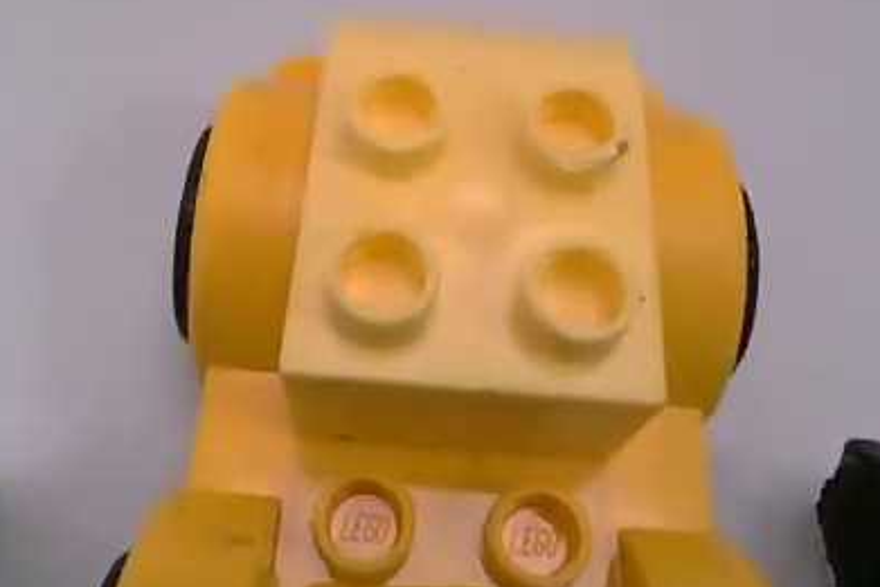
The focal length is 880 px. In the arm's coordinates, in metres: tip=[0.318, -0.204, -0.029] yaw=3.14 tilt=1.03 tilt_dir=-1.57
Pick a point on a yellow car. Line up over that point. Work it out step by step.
Yellow car: at (696, 235)
Spot straight below the gripper: (399, 490)
Offset right in the picture ≈ 0.030 m
Offset up in the picture ≈ 0.019 m
Picture right, in the arm's axes = (cos(yaw), sin(yaw)) = (cos(3.14), sin(3.14)) = (-1.000, 0.002)
Picture up, in the arm's axes = (-sin(yaw), cos(yaw)) = (-0.002, -1.000)
Move = offset right * picture right + offset up * picture up = 0.030 * (-1.000, 0.002) + 0.019 * (-0.002, -1.000) = (-0.030, -0.019) m
Goal = tip + move = (0.318, -0.204) + (-0.030, -0.019) = (0.288, -0.223) m
Length of the move = sqrt((-0.030)^2 + (-0.019)^2) = 0.036 m
Lined up already (within 0.02 m)? 0.036 >= 0.02, so no
